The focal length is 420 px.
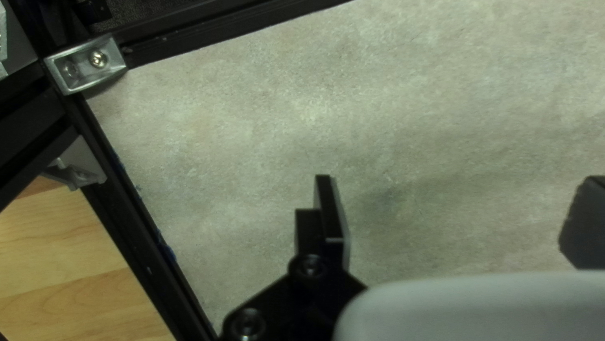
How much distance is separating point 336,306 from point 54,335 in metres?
0.308

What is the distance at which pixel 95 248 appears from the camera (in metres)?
0.272

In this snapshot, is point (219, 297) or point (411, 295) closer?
point (411, 295)

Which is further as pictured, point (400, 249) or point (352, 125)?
point (400, 249)

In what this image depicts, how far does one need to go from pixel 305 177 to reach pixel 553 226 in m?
0.172

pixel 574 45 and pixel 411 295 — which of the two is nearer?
pixel 411 295

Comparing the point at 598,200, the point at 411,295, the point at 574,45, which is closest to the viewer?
the point at 411,295

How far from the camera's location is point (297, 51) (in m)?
0.219

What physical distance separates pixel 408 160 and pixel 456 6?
8.7 centimetres

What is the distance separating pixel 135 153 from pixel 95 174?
2.8 cm

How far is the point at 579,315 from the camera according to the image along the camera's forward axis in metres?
0.075

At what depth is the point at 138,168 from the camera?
245 mm

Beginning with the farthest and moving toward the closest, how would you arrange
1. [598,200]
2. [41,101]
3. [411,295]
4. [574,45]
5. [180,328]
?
[180,328]
[574,45]
[41,101]
[598,200]
[411,295]

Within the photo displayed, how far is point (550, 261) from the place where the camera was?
1.001 ft

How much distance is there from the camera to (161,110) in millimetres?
229

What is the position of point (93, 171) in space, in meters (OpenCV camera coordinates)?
(-0.111, 0.000, 0.216)

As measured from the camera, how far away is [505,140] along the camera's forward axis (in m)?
0.254

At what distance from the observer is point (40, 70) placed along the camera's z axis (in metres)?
0.191

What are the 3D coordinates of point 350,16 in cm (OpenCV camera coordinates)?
(2.4, -7.7, 21.2)

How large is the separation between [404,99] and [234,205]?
120 millimetres

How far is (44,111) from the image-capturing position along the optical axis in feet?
0.621

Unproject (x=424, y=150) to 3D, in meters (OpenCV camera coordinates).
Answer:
(0.072, -0.012, 0.253)

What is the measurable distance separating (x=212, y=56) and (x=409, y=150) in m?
0.125
